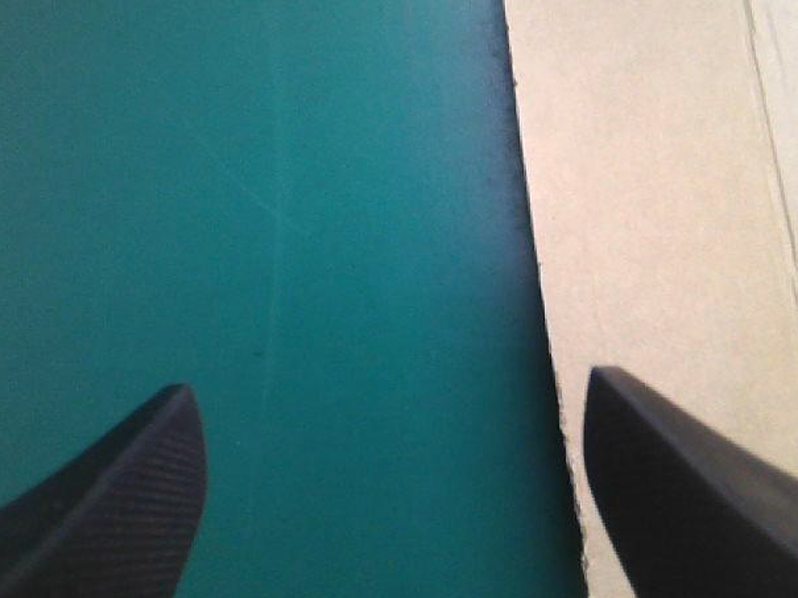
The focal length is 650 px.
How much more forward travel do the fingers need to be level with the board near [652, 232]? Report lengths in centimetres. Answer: 15.0
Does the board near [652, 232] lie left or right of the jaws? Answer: right
